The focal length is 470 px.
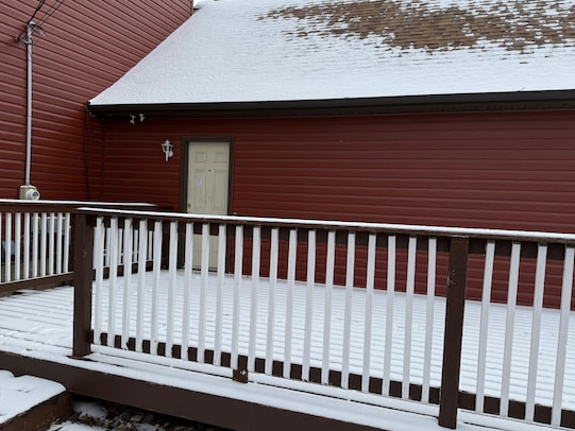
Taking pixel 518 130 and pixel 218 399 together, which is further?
pixel 518 130

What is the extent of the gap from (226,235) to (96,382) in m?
1.29

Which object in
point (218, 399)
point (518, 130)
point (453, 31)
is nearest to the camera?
point (218, 399)

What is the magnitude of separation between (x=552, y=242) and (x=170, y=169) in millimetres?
5748

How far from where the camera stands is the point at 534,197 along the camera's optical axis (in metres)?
5.49

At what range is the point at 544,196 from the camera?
17.9 feet

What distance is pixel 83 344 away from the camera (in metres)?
3.09

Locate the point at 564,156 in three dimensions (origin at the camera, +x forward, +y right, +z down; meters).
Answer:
(5.38, 3.16, -0.67)

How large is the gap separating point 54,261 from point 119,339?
3153 millimetres

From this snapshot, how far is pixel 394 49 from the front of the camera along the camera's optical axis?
6.84 m

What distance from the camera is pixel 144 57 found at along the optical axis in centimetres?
831

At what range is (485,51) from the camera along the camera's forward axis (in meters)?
6.28

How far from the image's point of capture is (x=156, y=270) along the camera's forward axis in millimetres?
2899

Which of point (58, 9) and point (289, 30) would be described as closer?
point (58, 9)

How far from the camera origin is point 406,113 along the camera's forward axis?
19.2ft

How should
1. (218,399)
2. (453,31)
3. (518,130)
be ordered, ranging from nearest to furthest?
(218,399), (518,130), (453,31)

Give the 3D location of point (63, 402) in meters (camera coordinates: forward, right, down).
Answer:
(3.00, -1.45, 1.21)

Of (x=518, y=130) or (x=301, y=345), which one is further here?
(x=518, y=130)

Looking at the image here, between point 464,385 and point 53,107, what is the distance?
616cm

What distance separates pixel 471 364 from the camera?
10.3ft

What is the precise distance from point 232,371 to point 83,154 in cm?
530

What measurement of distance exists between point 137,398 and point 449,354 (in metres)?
1.87

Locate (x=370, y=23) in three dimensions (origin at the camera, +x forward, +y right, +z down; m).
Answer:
(7.77, 1.36, -3.16)
